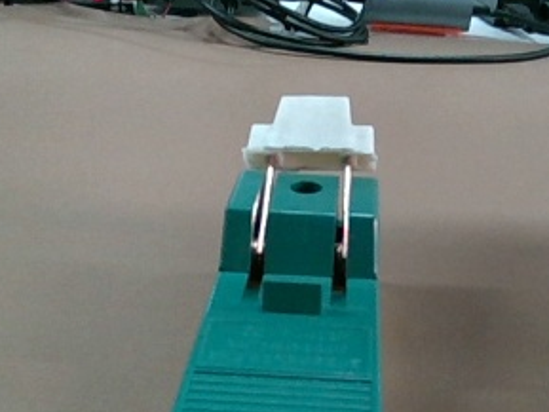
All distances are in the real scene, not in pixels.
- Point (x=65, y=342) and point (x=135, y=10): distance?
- ~0.487 meters
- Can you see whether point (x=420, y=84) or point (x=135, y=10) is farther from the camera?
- Point (x=135, y=10)
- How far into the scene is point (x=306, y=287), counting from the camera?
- ~0.179 meters
